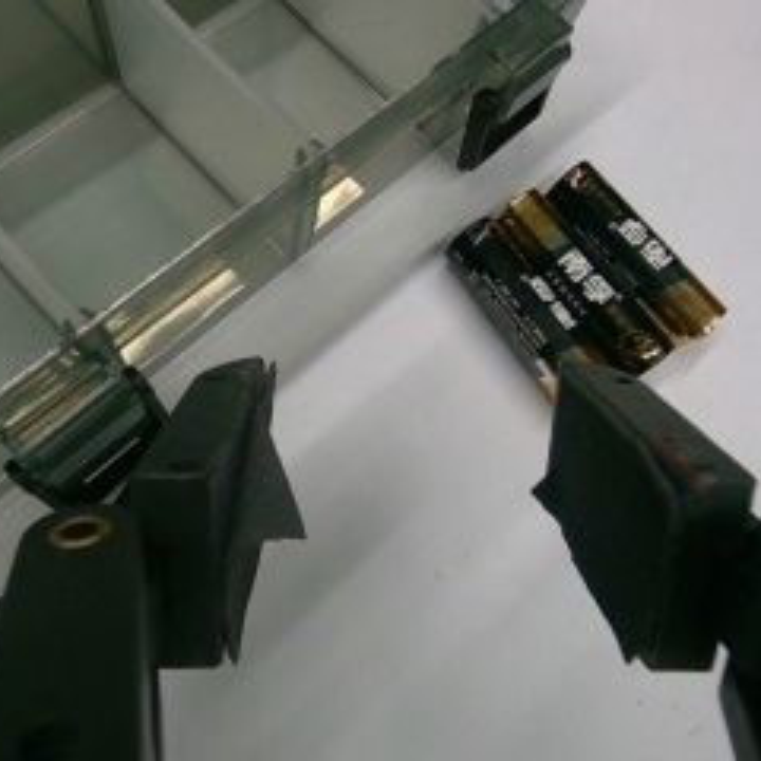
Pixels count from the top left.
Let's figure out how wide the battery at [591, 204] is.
approx. 0.4 in
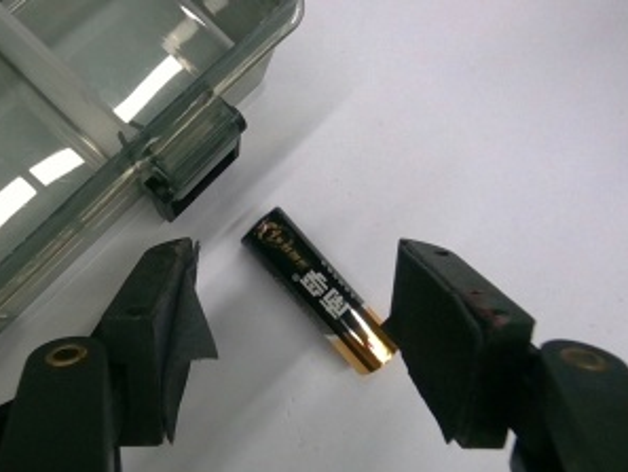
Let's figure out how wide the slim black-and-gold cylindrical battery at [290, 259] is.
approx. 0.4 in
